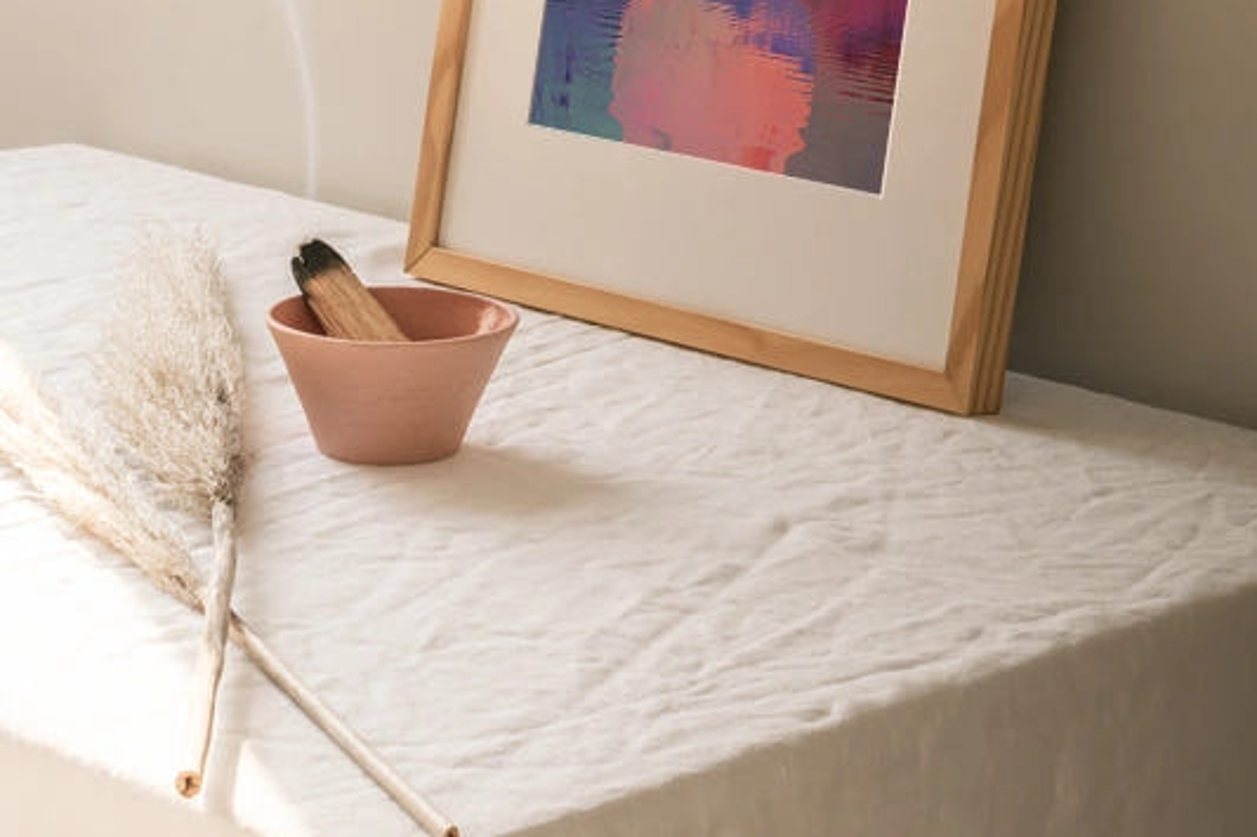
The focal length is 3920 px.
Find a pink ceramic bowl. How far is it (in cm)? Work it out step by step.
Location: (395, 376)
Endpoints: (298, 397), (512, 333)
Size in the image = sqrt((512 - 298)**2 + (397 - 333)**2) = 223 px
Real size ~ 8.2 cm
Distance = focal length * real size / size in the image = 3920 * 8.2 / 223 = 144.1 cm
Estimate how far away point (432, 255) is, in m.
1.722
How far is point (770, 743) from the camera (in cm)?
121.5
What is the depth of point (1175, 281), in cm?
160.5
